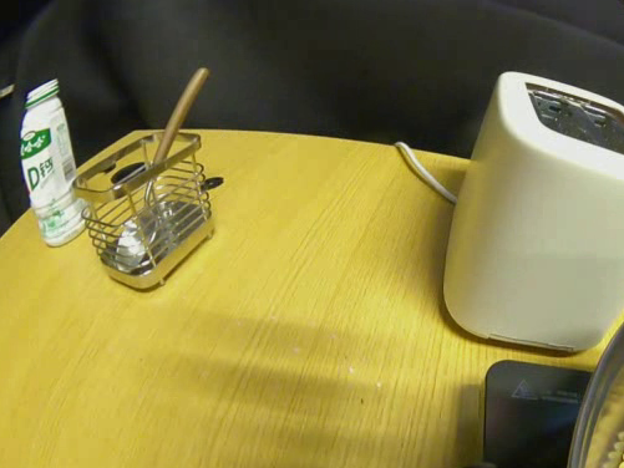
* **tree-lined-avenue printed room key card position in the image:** no tree-lined-avenue printed room key card visible
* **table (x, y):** (198, 397)
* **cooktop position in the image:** (531, 415)
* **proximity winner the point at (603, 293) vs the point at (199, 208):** the point at (603, 293)
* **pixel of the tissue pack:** no tissue pack visible
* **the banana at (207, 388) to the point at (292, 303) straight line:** not in this picture
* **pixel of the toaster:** (566, 215)
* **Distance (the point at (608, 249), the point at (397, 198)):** 26.6 cm
